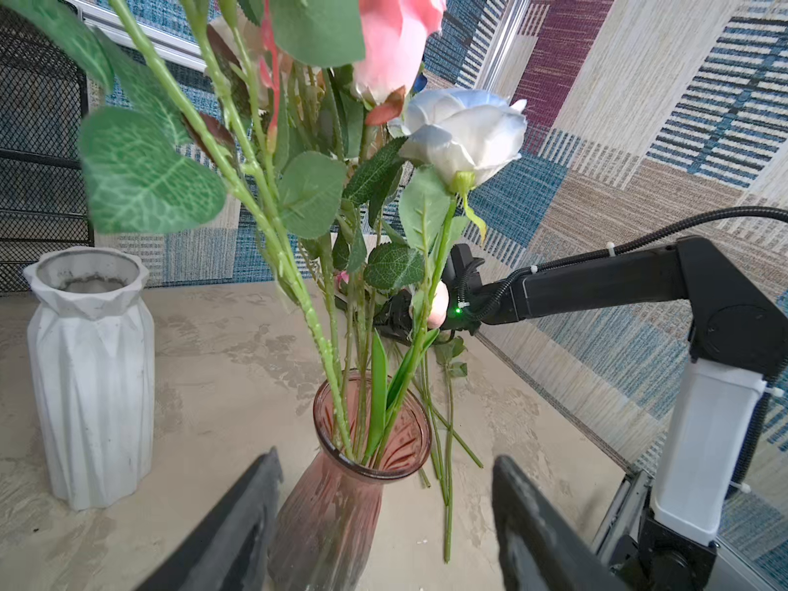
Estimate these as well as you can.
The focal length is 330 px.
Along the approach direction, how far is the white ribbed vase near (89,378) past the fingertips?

14.0 cm

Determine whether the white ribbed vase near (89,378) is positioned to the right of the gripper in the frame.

no

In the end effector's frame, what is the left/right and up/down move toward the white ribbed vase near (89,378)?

left by 22.6 cm and down by 8.7 cm

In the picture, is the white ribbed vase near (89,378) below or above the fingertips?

above

